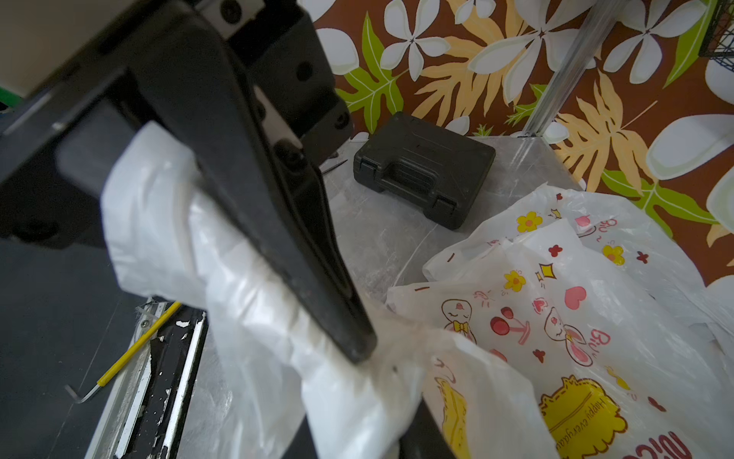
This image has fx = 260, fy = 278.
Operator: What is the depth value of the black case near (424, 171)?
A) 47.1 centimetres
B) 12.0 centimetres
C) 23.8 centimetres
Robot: A)
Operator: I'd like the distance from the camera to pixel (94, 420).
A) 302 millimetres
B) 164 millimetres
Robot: A)
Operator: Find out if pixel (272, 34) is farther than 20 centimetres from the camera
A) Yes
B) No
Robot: B)
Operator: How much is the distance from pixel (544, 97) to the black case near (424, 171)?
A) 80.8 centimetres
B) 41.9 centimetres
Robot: B)
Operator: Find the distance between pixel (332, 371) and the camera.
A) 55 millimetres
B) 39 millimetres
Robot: A)
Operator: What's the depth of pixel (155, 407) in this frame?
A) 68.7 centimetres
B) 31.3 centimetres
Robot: B)
